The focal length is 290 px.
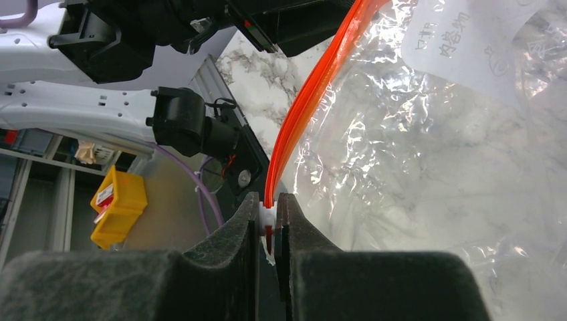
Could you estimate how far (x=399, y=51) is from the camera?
340 mm

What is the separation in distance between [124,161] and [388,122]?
2.48m

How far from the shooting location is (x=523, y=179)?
231 millimetres

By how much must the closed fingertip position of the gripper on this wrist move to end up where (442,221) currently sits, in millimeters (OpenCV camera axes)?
(150, 36, 115)

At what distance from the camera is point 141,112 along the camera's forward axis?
0.40 m

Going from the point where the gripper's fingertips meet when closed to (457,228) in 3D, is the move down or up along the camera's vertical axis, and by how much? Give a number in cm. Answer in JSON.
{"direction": "down", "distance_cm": 4.0}

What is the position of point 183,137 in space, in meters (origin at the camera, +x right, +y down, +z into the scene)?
(-0.148, -0.036, 0.419)

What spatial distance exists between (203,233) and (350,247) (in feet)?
0.94

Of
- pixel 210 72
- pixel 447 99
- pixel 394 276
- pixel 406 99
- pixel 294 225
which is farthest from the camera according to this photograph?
pixel 210 72

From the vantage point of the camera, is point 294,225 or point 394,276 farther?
point 294,225

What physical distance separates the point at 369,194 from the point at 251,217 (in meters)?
0.24

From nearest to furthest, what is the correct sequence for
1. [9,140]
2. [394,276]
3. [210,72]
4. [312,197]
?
[394,276], [312,197], [210,72], [9,140]

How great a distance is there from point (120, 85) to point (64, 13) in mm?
407

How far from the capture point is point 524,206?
227mm

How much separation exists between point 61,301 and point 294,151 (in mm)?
390

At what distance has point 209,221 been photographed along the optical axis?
50.4 cm

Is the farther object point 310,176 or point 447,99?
point 310,176

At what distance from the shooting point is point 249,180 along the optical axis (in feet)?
1.50

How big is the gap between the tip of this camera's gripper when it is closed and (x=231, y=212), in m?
0.34

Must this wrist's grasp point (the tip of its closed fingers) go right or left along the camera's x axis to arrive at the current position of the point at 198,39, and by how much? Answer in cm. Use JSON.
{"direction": "left", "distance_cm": 7.0}

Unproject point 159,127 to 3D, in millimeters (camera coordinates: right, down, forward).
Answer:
(-173, -48, 396)

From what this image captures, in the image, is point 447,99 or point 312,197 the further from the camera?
point 312,197

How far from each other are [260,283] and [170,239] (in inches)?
21.71

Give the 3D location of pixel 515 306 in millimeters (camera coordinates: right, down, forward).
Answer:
(172, 108, 215)

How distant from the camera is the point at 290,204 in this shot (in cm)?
12.1

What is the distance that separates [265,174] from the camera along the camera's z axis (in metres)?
0.44

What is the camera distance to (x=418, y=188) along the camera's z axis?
0.936 ft
